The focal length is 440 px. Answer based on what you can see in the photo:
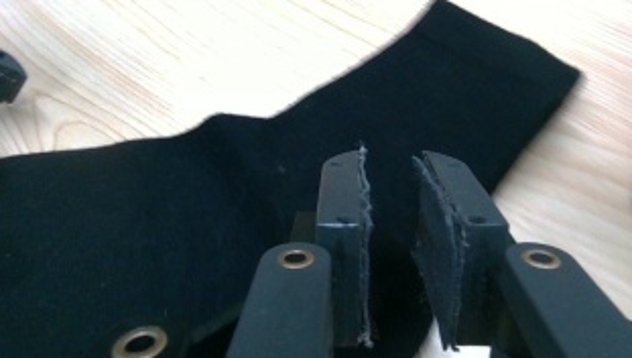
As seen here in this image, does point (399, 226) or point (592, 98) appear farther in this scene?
point (592, 98)

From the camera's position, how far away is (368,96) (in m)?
0.183

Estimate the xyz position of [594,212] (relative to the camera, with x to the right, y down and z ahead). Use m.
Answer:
(0.094, 0.011, 0.141)

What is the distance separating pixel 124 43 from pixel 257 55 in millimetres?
71

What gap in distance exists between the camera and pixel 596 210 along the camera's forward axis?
0.463ft

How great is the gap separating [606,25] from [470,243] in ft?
0.586

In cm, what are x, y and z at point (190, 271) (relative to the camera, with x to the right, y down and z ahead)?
(-3.9, 2.8, 14.1)

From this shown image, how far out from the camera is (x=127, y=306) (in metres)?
0.137

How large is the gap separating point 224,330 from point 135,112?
0.514 ft

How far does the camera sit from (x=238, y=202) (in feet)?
0.521

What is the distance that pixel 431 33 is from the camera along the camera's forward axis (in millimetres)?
200

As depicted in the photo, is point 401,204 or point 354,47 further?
point 354,47

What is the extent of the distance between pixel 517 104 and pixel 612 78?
0.148ft

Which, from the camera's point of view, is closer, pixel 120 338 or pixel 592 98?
pixel 120 338

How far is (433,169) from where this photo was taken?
0.312 feet

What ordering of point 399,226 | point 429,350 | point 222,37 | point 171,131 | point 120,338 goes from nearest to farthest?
point 120,338
point 429,350
point 399,226
point 171,131
point 222,37

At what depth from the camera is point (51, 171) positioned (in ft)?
0.591

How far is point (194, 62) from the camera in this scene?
0.211 meters

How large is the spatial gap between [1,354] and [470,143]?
0.519ft

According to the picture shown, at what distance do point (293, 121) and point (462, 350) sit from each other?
0.344 ft

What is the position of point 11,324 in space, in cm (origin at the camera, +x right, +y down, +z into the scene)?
(-8.6, 4.1, 13.4)

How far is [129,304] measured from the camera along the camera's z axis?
13.7 cm

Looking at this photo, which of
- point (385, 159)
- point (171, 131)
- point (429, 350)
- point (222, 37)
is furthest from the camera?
point (222, 37)
